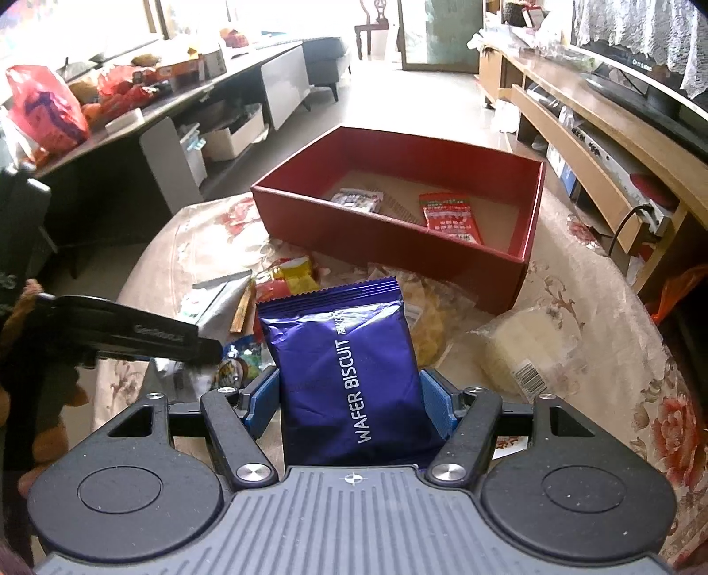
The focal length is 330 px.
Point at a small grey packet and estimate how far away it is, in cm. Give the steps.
Position in the image: (357, 199)
Edges: (331, 197), (381, 202)
Span in the image = √((381 − 331)² + (202 − 197)²) = 50 px
Physical span ≈ 5.7 cm
Distance = focal length × physical span / span in the image = 330 × 5.7 / 50 = 37.6 cm
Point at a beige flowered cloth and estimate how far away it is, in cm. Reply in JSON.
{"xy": [618, 354], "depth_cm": 22.1}
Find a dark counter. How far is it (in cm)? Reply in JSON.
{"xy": [161, 108], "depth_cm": 53.7}
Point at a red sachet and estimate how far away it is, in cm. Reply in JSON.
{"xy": [452, 217], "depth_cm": 33.5}
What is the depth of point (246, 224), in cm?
39.0
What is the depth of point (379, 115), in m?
1.354
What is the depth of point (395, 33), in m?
2.069
